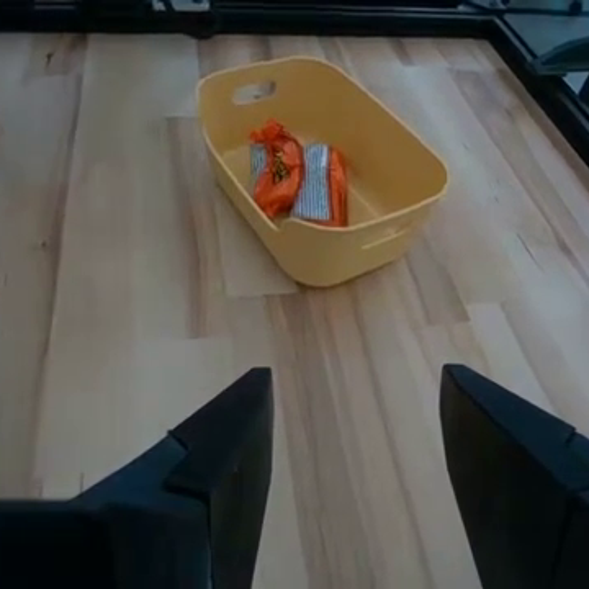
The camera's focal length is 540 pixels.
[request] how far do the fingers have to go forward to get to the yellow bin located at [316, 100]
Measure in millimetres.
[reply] Roughly 288 millimetres ahead of the tips.
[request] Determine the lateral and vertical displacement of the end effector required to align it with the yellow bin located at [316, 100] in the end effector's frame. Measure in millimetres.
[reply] Move the gripper 5 millimetres right and 54 millimetres up.
